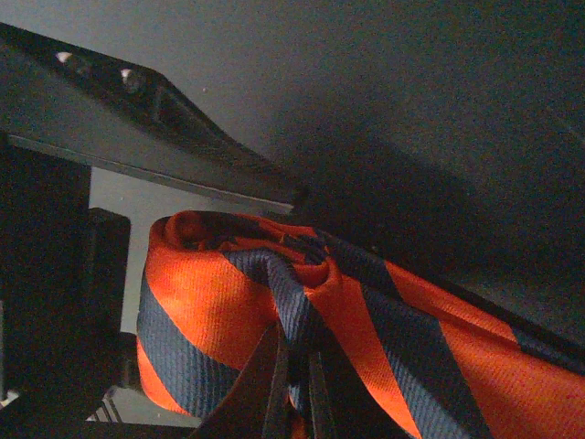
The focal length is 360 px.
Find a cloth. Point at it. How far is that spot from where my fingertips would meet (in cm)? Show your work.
Where the fingertips would meet: at (299, 345), depth ~ 9.6 cm
Cloth: at (452, 372), depth ~ 8.7 cm
Forward = object depth - fingertip depth = 8.7 - 9.6 = -0.9 cm
Right of the fingertips ~ 3.7 cm
Down from the fingertips ~ 0.4 cm
Total distance = sqrt(forward**2 + right**2 + down**2) = sqrt((-0.9)**2 + 3.7**2 + 0.4**2) = 3.8 cm
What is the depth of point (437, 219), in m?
0.094
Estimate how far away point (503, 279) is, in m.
0.085
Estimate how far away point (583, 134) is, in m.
0.071
